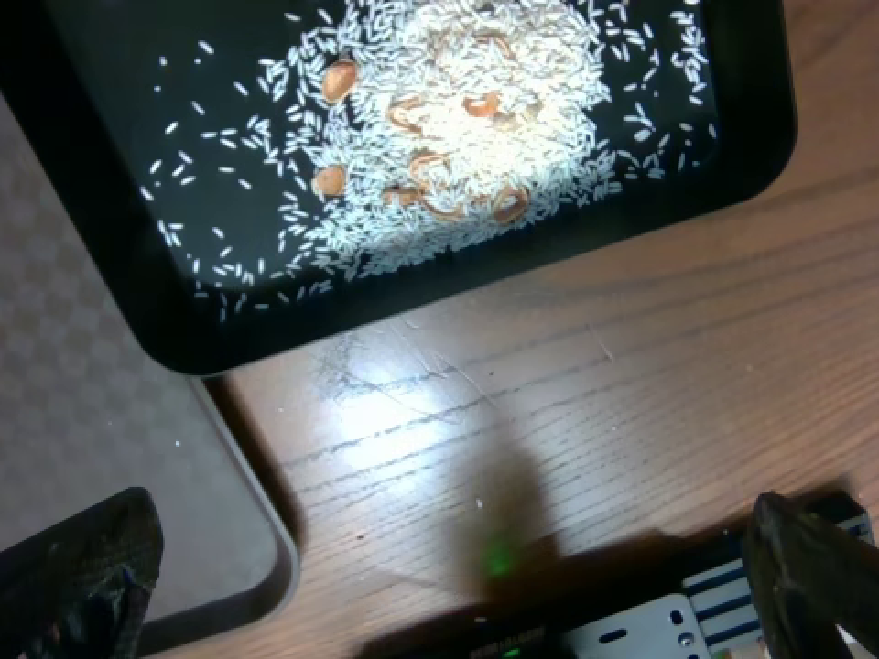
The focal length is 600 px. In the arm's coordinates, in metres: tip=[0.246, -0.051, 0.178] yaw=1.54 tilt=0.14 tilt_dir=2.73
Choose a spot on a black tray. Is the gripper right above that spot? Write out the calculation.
Black tray: pixel (196, 345)
Spot straight below the gripper: (427, 290)
Gap right in the picture ≈ -0.103 m
Gap up in the picture ≈ -0.026 m
Picture right, in the arm's axes = (cos(yaw), sin(yaw)) = (cos(1.54), sin(1.54)) = (0.031, 1.000)
Picture up, in the arm's axes = (-sin(yaw), cos(yaw)) = (-1.000, 0.031)
Move = gap right × picture right + gap up × picture up = -0.103 × (0.031, 1.000) + (-0.026) × (-1.000, 0.031) = (0.023, -0.104) m
Goal = tip + move = (0.246, -0.051) + (0.023, -0.104) = (0.269, -0.155) m
Distance to move = √(0.023² + (-0.104)²) = 0.107 m
Lined up (within 0.02 m)? 0.107 ≥ 0.02, so no
